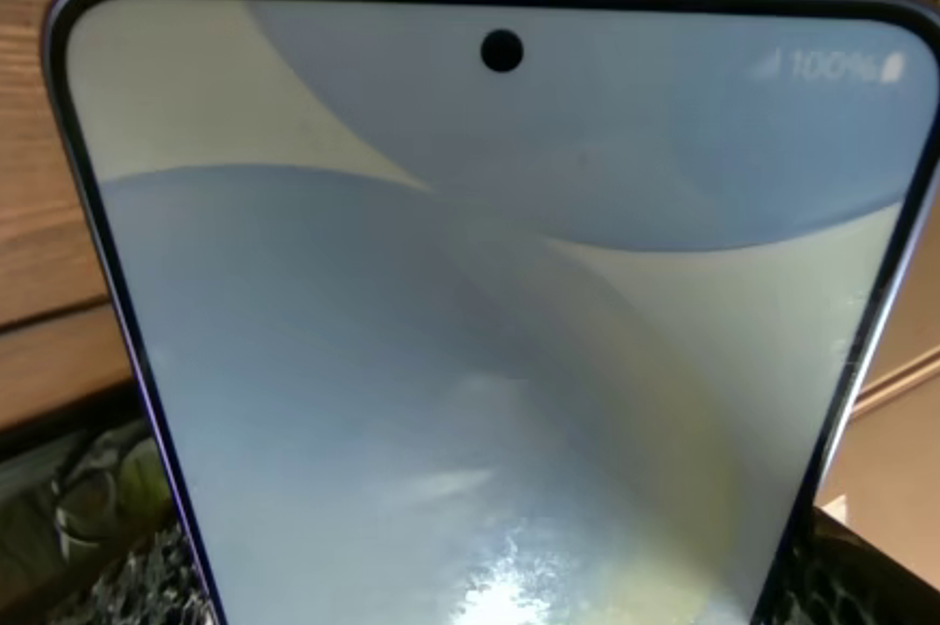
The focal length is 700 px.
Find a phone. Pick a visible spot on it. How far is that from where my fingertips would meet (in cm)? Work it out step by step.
Where the fingertips would meet: pixel (494, 534), depth ≈ 9.5 cm
Phone: pixel (507, 207), depth ≈ 6.5 cm
Forward = object depth - fingertip depth = 6.5 - 9.5 = -3.0 cm
Right of the fingertips ≈ 0.2 cm
Down from the fingertips ≈ -4.1 cm
Total distance = sqrt(forward^2 + right^2 + down^2) = sqrt((-3.0)^2 + 0.2^2 + (-4.1)^2) = 5.1 cm
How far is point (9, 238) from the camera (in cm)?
25.1
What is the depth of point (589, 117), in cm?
6.1
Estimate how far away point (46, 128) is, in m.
0.217
